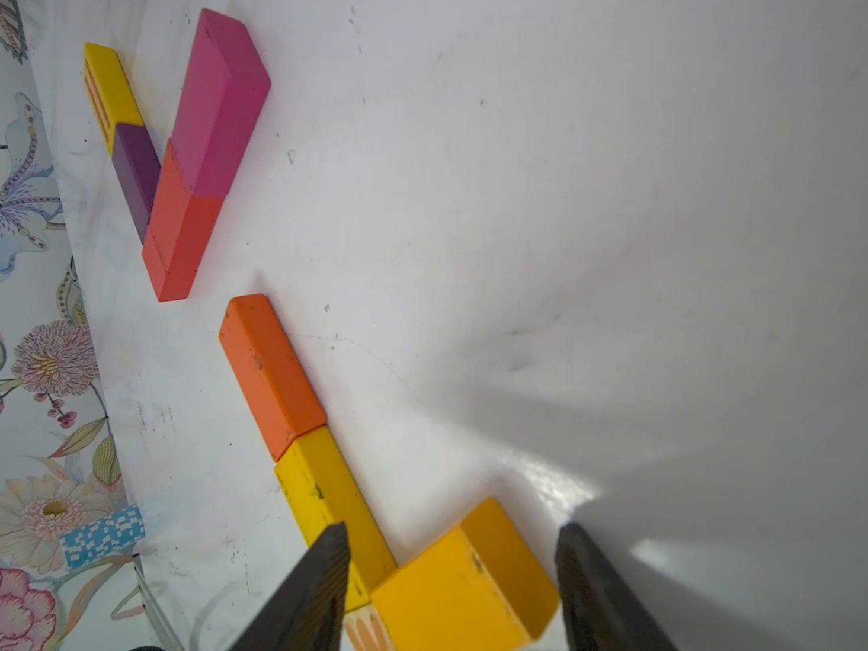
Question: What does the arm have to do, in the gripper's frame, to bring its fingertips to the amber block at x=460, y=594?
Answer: 0.2 centimetres right, 1.5 centimetres down, 0.0 centimetres forward

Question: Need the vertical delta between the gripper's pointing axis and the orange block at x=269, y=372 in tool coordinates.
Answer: 0.5 centimetres up

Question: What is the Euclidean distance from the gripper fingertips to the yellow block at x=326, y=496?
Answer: 6.5 centimetres

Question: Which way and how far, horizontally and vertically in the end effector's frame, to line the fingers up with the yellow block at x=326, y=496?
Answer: 4.5 centimetres left, 2.6 centimetres down

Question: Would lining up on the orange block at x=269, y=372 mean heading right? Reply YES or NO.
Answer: NO

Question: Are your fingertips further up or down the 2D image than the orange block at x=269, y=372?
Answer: down

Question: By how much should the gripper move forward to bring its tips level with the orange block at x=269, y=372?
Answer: 6.6 centimetres

